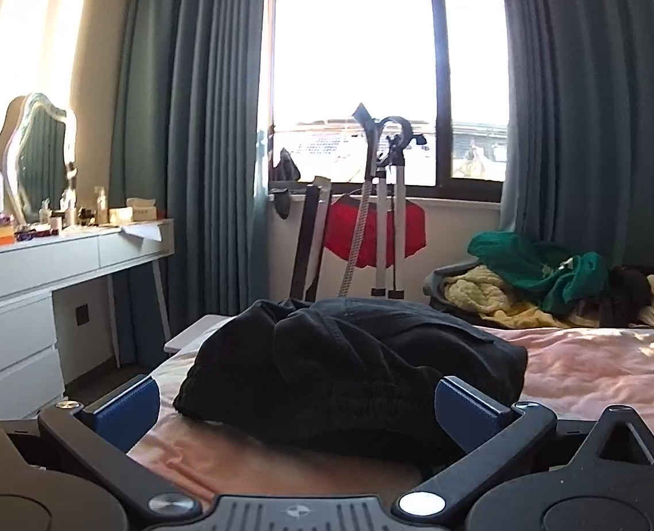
Quick one: depth of the spot at (249, 203)?
6.1 feet
Can you tell how far the spot at (330, 53) is from the camera?
6.4 feet
For the log: distance between the spot at (84, 149) and the spot at (249, 203)?
2.7 feet
The spot at (293, 28): how much farther than the spot at (19, 201)?
2.2 feet
How far off is the spot at (588, 201) from whoever took this picture?
5.4 feet
How much distance lies between the spot at (330, 53) and the spot at (293, 28), point to point?
0.8 feet
